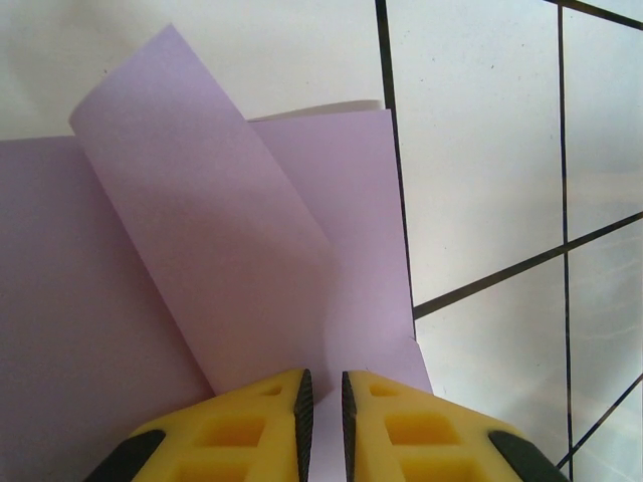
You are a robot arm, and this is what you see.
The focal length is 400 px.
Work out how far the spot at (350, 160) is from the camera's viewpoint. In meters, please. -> About 0.098 m.
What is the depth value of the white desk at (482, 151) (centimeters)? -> It's roughly 13.2 cm from the lens.
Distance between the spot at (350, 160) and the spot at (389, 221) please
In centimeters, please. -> Estimated: 2.0 cm.
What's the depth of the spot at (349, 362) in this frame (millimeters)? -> Around 101 mm.
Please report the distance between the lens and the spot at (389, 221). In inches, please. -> I'd estimate 4.2 in.
